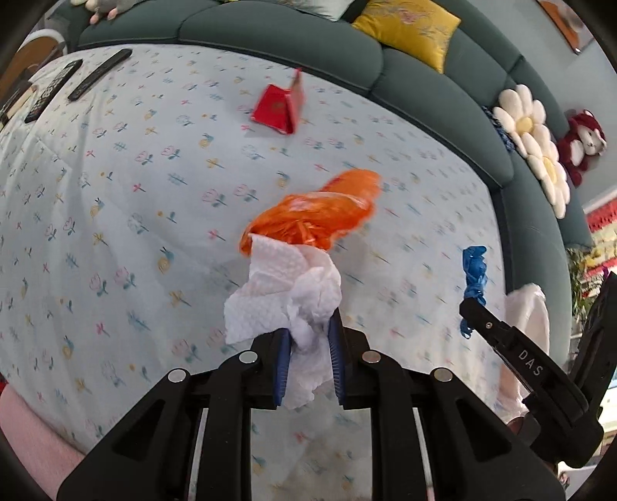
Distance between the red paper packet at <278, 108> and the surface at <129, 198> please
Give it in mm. roughly 207 millimeters
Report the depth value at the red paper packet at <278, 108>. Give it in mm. About 264 millimeters.
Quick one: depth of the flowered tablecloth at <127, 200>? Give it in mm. Roughly 173 millimeters from the viewpoint.
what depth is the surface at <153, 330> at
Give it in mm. 151 millimeters, roughly.
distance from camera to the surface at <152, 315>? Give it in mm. Depth: 154 millimeters.
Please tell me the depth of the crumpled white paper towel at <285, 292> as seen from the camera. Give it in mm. I'd estimate 108 millimeters.
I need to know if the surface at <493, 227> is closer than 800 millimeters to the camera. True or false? true
